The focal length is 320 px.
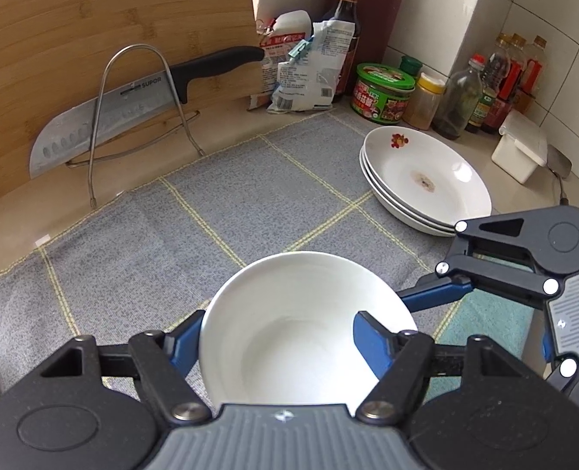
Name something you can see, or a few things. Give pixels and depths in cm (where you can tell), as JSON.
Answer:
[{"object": "white bowl", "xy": [300, 330], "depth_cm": 17.0}, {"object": "bamboo cutting board", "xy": [106, 36], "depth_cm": 23.2}, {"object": "wire rack", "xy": [136, 97]}]

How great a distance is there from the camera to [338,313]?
173 mm

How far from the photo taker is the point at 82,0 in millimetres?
196

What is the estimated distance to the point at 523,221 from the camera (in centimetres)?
13.2

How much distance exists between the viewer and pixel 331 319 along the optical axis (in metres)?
0.173

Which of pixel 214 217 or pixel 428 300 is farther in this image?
pixel 214 217

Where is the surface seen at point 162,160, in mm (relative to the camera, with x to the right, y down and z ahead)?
(-149, -87, 351)

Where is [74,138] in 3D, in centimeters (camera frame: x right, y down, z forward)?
(-20.4, -9.3, 24.6)

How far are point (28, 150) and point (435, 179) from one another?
46.9cm

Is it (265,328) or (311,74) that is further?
(311,74)

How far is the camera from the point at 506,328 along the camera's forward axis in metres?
0.281

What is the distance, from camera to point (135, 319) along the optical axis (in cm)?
22.7

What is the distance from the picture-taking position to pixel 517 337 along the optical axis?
27.5 cm

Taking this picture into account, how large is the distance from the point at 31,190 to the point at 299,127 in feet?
1.208

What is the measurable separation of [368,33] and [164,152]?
1.290 ft

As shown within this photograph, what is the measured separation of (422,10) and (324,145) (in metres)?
0.354

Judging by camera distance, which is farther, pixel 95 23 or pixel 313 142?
pixel 313 142

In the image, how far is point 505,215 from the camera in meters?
0.143
